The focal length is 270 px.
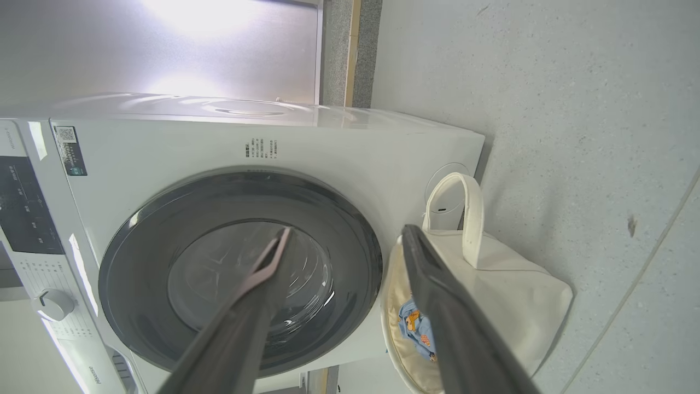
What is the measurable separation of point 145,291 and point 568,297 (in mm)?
675

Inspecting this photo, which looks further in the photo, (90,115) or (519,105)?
(519,105)

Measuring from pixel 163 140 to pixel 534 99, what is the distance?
0.610 meters

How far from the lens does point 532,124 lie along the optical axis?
48.2 centimetres

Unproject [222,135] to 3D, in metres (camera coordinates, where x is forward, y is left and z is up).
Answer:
(0.384, 0.181, 0.087)

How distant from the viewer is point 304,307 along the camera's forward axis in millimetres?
601

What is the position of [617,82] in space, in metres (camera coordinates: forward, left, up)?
(0.357, -0.379, 0.160)

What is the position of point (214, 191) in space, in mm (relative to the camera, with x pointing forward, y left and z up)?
(380, 190, 7)

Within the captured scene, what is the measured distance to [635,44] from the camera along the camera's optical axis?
1.097 ft

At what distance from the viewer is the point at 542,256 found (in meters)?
0.468

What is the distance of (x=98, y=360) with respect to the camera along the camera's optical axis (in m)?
0.467

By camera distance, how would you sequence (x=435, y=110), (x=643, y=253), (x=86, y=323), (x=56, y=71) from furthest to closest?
(x=56, y=71) → (x=435, y=110) → (x=86, y=323) → (x=643, y=253)

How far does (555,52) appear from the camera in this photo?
438mm

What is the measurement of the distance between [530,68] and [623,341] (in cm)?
46.3

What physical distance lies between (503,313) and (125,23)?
158.2 cm

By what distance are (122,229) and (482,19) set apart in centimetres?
79.1

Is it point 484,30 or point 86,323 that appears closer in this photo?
point 86,323

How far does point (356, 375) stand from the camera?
4.806 ft

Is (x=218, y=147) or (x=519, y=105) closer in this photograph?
(x=218, y=147)

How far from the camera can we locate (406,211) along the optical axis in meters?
0.550

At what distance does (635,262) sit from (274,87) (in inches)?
54.12

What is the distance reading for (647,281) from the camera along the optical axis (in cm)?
33.0

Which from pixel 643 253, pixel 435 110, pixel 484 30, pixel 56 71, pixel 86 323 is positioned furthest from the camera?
pixel 56 71
